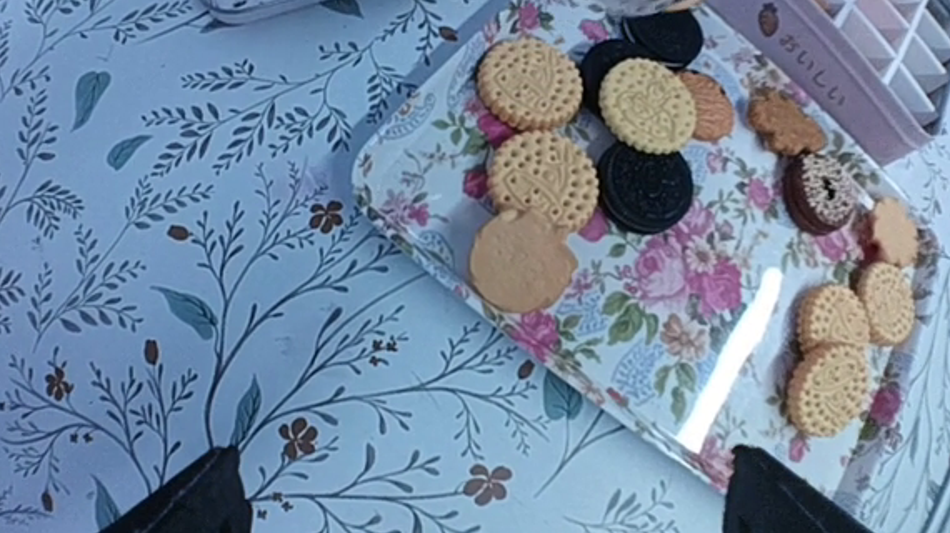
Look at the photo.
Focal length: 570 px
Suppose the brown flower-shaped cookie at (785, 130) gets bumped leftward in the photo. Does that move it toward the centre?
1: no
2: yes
2
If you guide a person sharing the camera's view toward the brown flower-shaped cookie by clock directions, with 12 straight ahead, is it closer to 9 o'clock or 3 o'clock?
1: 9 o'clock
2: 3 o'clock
2
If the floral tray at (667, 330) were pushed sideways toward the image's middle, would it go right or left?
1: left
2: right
1
